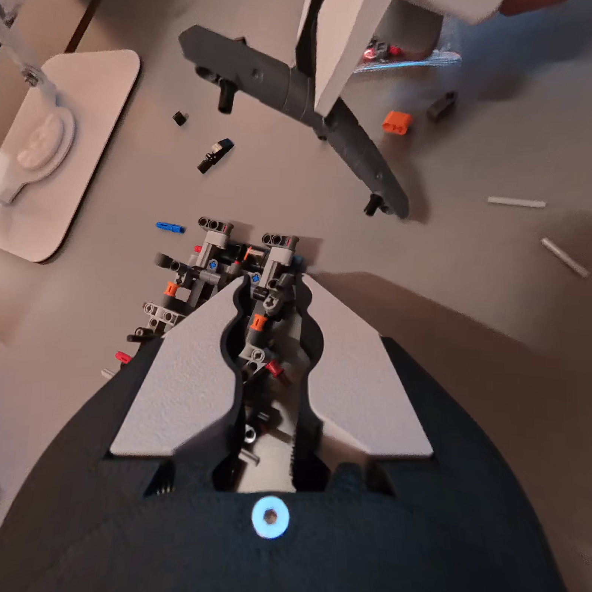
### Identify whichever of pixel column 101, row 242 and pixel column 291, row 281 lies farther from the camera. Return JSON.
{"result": "pixel column 101, row 242"}

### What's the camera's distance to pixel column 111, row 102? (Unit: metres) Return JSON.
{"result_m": 0.281}

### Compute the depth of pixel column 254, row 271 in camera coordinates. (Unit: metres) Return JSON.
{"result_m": 0.178}

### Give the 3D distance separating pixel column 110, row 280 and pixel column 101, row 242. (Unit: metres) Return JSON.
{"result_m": 0.039}

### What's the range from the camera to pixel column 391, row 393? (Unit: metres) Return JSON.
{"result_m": 0.077}

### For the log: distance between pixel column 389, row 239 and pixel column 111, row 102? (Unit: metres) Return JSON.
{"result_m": 0.294}

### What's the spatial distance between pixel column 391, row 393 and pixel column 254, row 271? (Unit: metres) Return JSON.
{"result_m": 0.119}

